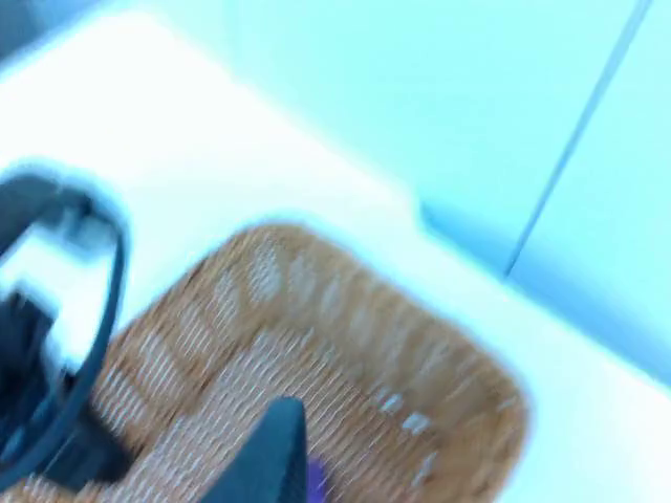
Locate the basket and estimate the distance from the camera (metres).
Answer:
(315, 366), 0.598 metres

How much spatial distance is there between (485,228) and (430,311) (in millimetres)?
218

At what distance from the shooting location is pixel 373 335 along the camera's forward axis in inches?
21.25

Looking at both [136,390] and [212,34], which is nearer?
[136,390]

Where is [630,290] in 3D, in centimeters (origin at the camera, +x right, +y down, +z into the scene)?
(27.2, 1.9, 59.3)

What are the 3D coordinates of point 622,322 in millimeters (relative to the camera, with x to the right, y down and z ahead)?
(280, 51, 627)

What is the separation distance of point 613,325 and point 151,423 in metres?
0.450

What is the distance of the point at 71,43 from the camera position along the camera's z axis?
0.827 metres

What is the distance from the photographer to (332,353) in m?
0.604

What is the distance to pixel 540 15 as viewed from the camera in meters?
0.473

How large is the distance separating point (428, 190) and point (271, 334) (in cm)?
23.3

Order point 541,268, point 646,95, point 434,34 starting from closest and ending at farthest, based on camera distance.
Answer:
point 646,95, point 434,34, point 541,268

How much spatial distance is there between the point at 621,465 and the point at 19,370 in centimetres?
48.8

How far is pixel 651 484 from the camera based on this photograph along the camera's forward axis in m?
0.551

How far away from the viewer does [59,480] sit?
0.327 meters

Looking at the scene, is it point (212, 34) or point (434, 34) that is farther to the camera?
point (212, 34)

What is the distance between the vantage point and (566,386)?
59.8 cm

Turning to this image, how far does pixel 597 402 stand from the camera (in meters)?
0.590
